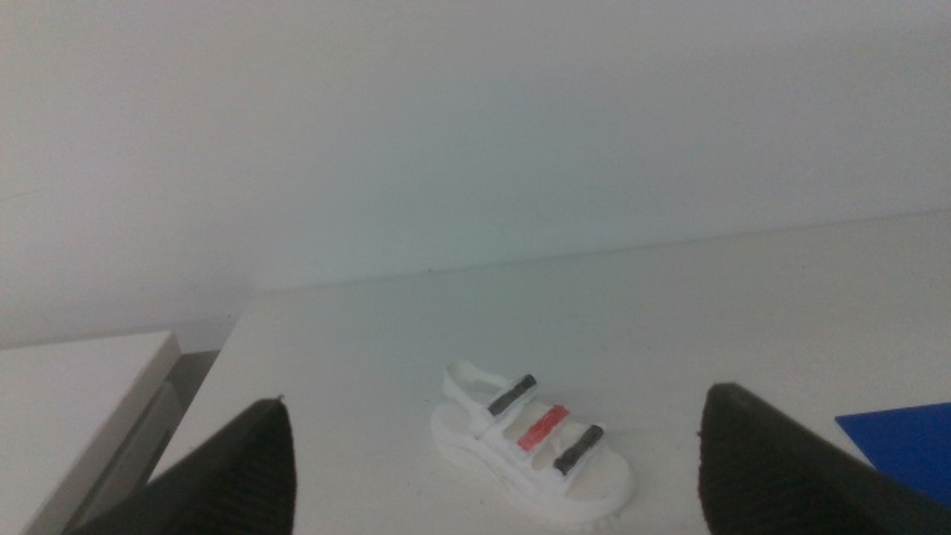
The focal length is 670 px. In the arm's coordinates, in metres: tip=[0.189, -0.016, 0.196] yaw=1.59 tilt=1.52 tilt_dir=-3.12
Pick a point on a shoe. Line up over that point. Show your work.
Shoe: at (531, 440)
Where the gripper would land: below the picture
Error right in the picture ≈ 0.012 m
Error up in the picture ≈ 0.195 m
Picture right, in the arm's axes = (cos(yaw), sin(yaw)) = (cos(1.59), sin(1.59)) = (-0.019, 1.000)
Picture up, in the arm's axes = (-sin(yaw), cos(yaw)) = (-1.000, -0.019)
Move = error right * picture right + error up * picture up = 0.012 * (-0.019, 1.000) + 0.195 * (-1.000, -0.019) = (-0.195, 0.008) m
Goal = tip + move = (0.189, -0.016) + (-0.195, 0.008) = (-0.006, -0.008) m
Length of the move = sqrt((-0.195)^2 + 0.008^2) = 0.195 m
Lined up before moving (within 0.02 m)? 0.195 >= 0.02, so no
